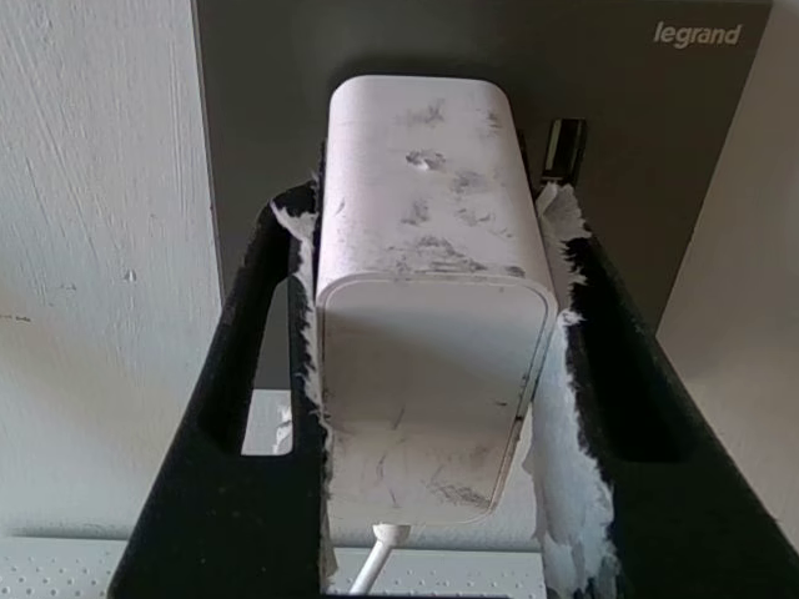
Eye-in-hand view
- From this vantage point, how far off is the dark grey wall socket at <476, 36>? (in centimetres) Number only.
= 13.4
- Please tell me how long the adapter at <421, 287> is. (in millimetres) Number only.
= 72
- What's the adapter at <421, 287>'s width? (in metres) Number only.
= 0.030
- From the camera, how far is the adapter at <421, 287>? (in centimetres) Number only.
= 10.0
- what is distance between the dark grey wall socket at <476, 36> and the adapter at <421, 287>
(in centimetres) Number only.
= 5.4
